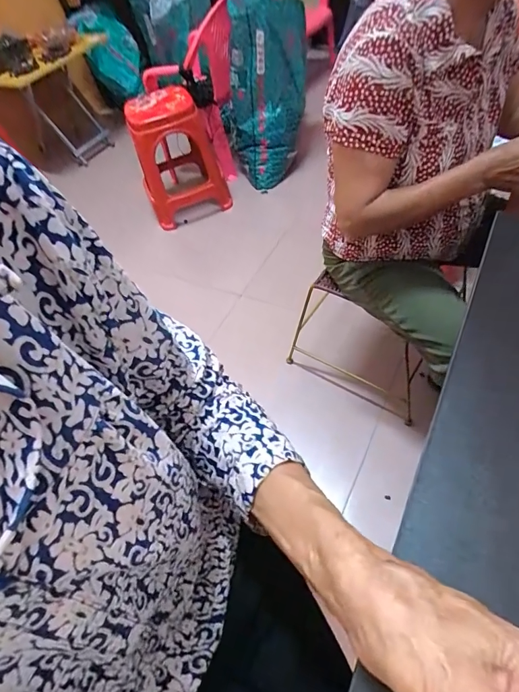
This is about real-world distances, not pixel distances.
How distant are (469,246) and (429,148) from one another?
0.721 ft

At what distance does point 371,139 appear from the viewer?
0.62m

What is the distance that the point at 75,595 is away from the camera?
0.20 meters

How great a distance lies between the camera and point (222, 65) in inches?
57.11

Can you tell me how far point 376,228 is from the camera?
0.65 metres

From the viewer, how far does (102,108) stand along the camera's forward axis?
83.48 inches

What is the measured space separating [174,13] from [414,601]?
2.09 meters

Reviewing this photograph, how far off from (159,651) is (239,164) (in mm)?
1763

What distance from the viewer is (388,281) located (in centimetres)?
76.7

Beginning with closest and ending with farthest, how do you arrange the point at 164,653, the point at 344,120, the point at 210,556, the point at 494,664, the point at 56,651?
the point at 494,664
the point at 56,651
the point at 164,653
the point at 210,556
the point at 344,120

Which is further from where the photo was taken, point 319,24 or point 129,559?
point 319,24

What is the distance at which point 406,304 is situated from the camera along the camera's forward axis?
2.442 ft

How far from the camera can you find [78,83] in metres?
2.10

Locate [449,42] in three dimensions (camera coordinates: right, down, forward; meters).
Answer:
(0.290, -0.462, 0.594)

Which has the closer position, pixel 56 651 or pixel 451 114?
pixel 56 651

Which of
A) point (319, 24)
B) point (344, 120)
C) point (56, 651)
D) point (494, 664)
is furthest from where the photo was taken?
point (319, 24)

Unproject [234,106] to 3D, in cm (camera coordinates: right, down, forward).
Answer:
(-9.8, -93.3, 151.8)

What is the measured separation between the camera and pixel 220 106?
159.9 centimetres

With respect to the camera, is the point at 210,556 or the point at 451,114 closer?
the point at 210,556

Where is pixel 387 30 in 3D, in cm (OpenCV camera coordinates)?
(18.6, -46.0, 56.9)

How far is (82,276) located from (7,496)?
10.8 cm

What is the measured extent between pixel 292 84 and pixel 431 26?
98.2cm

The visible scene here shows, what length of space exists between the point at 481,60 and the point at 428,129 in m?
0.12
